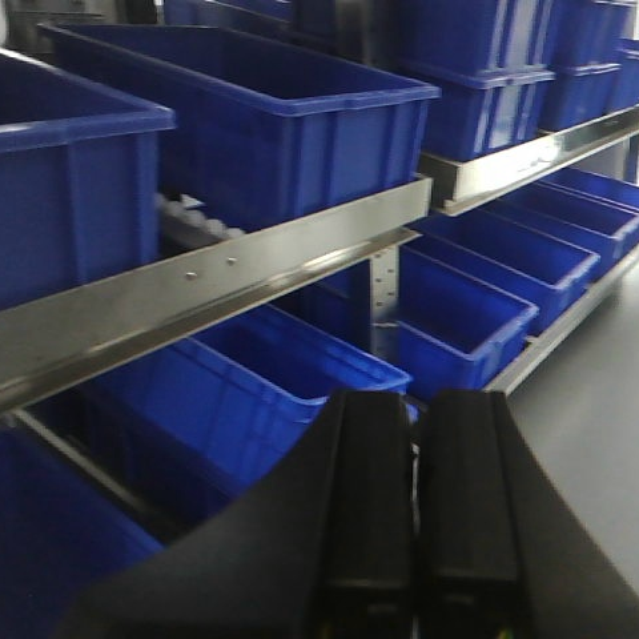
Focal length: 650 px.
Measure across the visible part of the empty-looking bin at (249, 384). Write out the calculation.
Real size ~ 41.8 cm
Endpoints: (117, 469), (328, 334)
Apparent size = sqrt((328 - 117)**2 + (469 - 334)**2) = 250 px
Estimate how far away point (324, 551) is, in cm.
7.4
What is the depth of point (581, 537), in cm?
8.0
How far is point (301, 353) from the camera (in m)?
1.231
